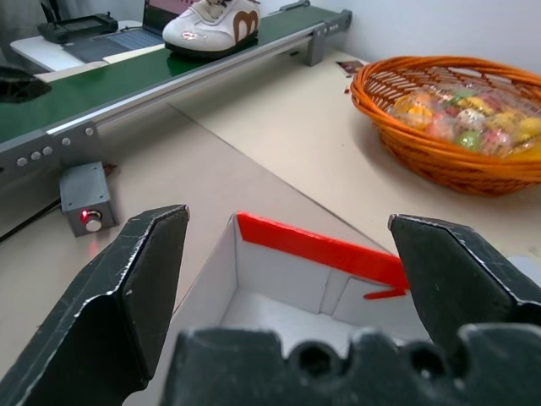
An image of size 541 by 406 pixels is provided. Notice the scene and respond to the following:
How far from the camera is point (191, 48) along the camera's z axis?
0.42 meters

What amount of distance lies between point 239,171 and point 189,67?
14.9 cm

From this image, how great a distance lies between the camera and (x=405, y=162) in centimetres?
39.3

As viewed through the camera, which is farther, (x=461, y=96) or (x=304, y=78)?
(x=304, y=78)

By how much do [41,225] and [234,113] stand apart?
27.4 cm

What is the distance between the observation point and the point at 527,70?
474mm

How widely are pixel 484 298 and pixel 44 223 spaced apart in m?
0.33

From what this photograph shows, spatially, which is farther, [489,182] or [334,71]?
[334,71]

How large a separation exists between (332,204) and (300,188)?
0.129ft

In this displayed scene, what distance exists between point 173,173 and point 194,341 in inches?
13.01

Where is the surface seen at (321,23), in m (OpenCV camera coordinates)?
(0.095, -0.314, 0.588)

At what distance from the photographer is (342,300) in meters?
0.23

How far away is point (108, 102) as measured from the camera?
32.5 cm

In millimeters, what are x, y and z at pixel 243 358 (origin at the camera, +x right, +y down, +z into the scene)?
(-3, 22, 46)

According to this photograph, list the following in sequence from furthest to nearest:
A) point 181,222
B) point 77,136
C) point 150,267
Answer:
point 77,136 > point 181,222 > point 150,267

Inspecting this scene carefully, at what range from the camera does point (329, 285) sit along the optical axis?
0.728 feet

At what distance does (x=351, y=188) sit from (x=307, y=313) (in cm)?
16.2

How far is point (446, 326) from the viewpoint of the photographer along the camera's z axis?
0.07 meters

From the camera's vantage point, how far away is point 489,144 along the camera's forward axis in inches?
14.10

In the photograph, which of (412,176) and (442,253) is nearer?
(442,253)

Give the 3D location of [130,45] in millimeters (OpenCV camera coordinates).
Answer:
(-361, -409, 870)

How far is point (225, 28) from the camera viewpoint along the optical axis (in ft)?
1.40

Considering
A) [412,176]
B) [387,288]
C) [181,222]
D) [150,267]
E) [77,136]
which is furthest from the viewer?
[412,176]
